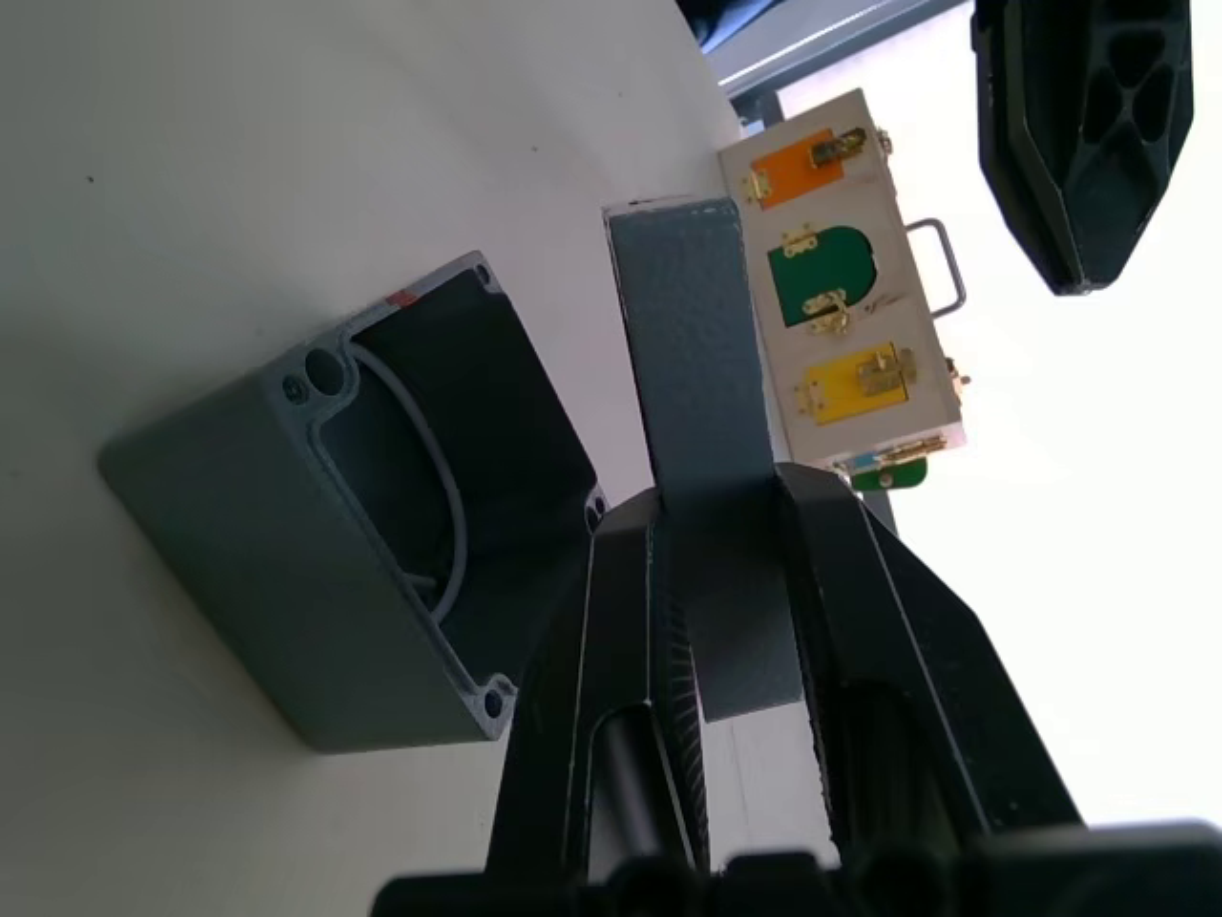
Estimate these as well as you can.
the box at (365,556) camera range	10.8 cm.
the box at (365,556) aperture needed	8.3 cm.
